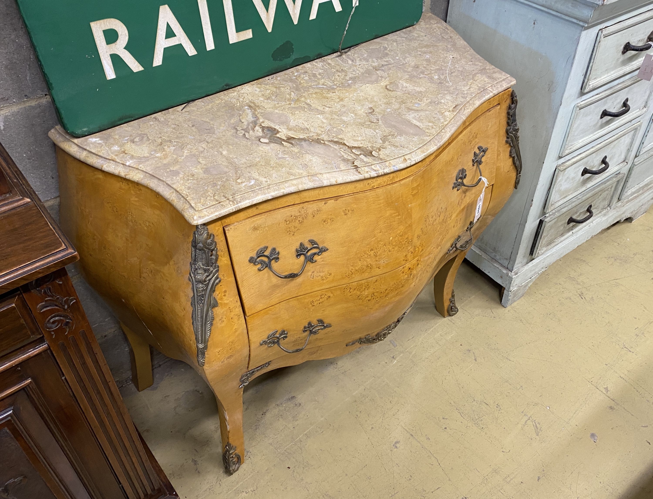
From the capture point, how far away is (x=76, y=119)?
0.95 m

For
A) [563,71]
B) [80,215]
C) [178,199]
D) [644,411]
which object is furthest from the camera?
[644,411]

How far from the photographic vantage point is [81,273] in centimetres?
111

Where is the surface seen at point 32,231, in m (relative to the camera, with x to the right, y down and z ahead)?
(-0.38, -0.02, 0.67)

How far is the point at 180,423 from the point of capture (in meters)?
1.44

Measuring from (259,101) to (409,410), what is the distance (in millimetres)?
955

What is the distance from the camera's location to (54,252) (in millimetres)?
641

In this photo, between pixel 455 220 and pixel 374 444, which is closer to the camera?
pixel 455 220

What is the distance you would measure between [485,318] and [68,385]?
1338mm

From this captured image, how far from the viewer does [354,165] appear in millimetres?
911

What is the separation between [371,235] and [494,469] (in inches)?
31.3

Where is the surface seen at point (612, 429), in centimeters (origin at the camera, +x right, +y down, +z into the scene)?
(80, 50, 143)

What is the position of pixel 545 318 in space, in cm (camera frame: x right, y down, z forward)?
(74, 23, 173)

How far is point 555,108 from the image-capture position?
1.31 m

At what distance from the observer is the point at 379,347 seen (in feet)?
5.39

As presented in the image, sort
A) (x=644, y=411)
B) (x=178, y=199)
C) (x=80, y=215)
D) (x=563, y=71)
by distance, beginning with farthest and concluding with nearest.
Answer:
(x=644, y=411) > (x=563, y=71) > (x=80, y=215) > (x=178, y=199)

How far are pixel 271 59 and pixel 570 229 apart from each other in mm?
1171

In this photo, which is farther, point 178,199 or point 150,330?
point 150,330

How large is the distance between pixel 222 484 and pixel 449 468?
0.59 m

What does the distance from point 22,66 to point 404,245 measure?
0.80 metres

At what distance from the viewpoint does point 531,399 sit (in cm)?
151

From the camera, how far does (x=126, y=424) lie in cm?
92
